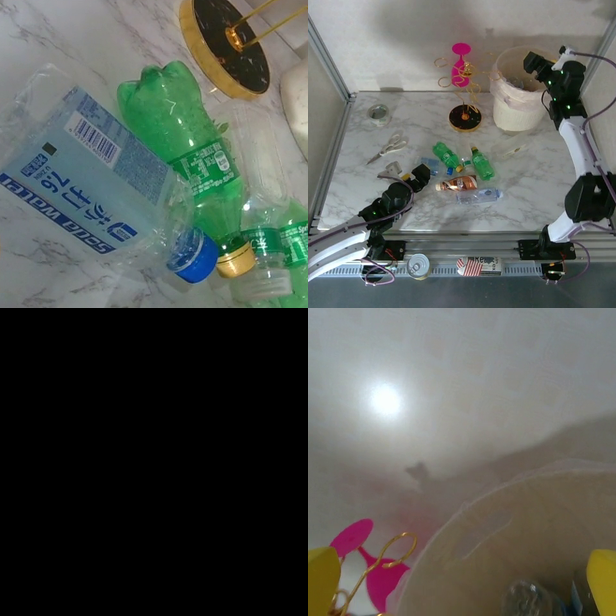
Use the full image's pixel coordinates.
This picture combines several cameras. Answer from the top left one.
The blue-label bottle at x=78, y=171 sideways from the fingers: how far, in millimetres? Left: 49 millimetres
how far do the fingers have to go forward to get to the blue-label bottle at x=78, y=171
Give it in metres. ~0.072 metres
